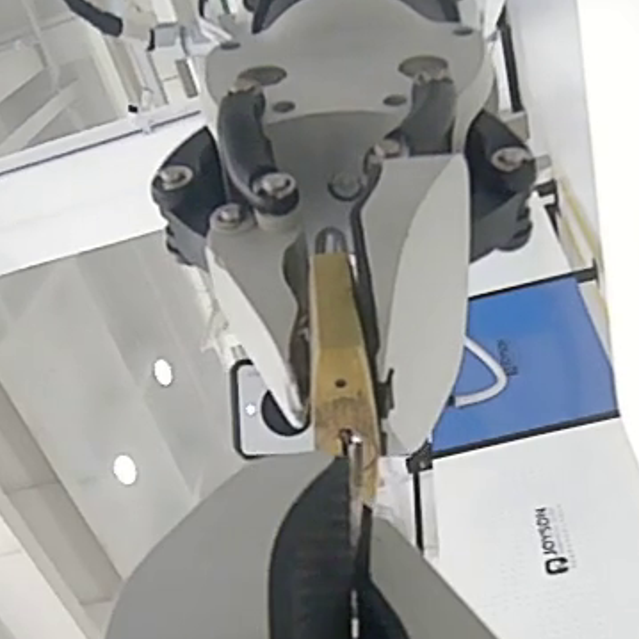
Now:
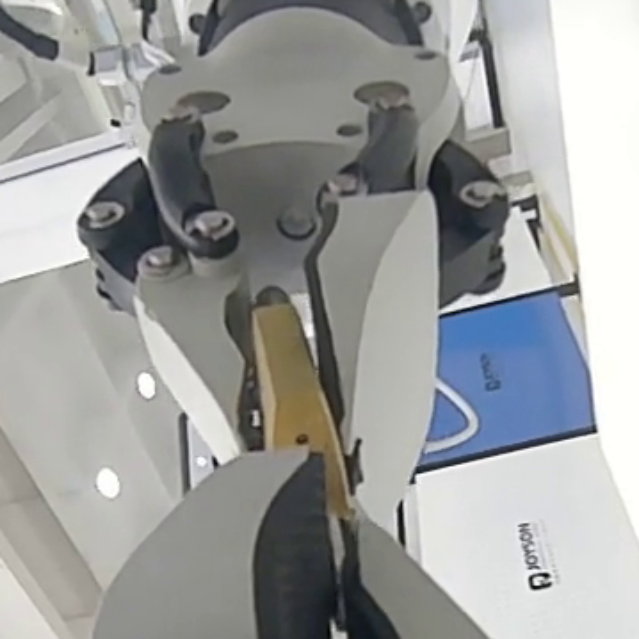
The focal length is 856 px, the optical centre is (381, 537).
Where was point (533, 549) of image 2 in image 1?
[550, 533]
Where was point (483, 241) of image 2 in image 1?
[511, 202]
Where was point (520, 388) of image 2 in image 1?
[537, 374]
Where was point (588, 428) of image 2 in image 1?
[608, 412]
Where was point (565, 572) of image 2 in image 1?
[582, 556]
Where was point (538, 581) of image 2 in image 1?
[555, 565]
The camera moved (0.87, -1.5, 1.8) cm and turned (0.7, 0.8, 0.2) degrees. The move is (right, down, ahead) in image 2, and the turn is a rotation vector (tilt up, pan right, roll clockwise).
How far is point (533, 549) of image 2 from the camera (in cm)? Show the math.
Match in image 1: (550, 533)
Lens distortion: small
Without the rotation = (550, 533) rotated by (-0.7, -0.8, -0.2) degrees = (538, 543)
Parallax in y = 543 - 549 = -6 px, too small to triangulate
Depth ≈ 330.8 cm
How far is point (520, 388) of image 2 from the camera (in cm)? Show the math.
Match in image 1: (537, 374)
Lens distortion: small
Without the rotation = (537, 374) rotated by (-0.7, -0.8, -0.2) degrees = (524, 385)
Parallax in x = 524 - 520 = 4 px, too small to triangulate
Depth ≈ 411.9 cm
